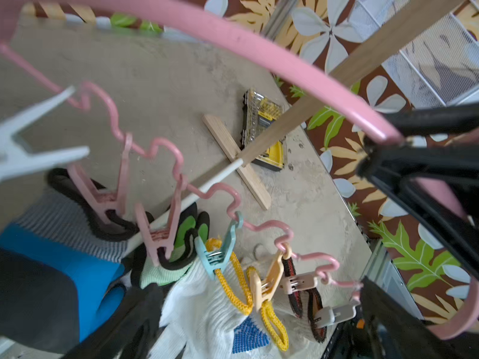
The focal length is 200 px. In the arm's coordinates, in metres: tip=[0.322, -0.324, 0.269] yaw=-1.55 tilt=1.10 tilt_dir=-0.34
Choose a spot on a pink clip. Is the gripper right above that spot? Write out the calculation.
Pink clip: at (103, 201)
Spot straight below the gripper: (159, 299)
Gap right in the image ≈ -0.081 m
Gap up in the image ≈ 0.058 m
Image right, in the arm's axes = (cos(yaw), sin(yaw)) = (cos(-1.55), sin(-1.55)) = (0.021, -1.000)
Image up, in the arm's axes = (-sin(yaw), cos(yaw)) = (1.000, 0.021)
Move = gap right × image right + gap up × image up = -0.081 × (0.021, -1.000) + 0.058 × (1.000, 0.021) = (0.056, 0.082) m
Goal = tip + move = (0.322, -0.324) + (0.056, 0.082) = (0.378, -0.242) m
Length of the move = √(0.056² + 0.082²) = 0.099 m
Lined up (within 0.02 m)? 0.099 ≥ 0.02, so no
